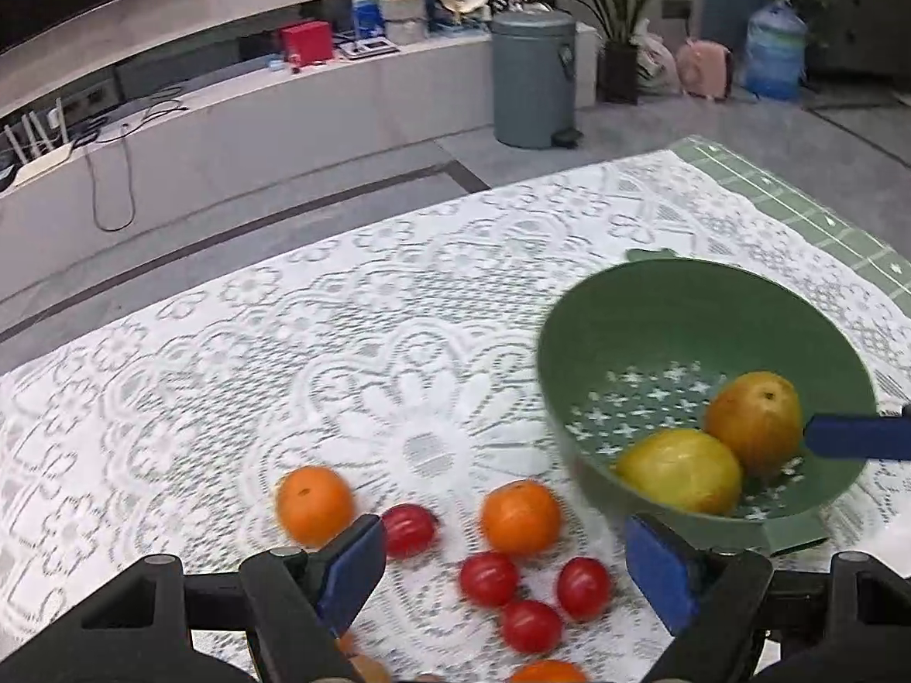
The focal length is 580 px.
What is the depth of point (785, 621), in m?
0.095
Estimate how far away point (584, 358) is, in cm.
36.9
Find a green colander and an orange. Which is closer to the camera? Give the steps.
Green colander: pixel (641, 344), depth ~ 39.2 cm
Orange: pixel (520, 515), depth ~ 29.1 cm
Compare the depths: 29.1 < 39.2
Answer: orange
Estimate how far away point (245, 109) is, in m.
1.355
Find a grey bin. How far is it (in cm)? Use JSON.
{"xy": [533, 46], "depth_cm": 140.7}
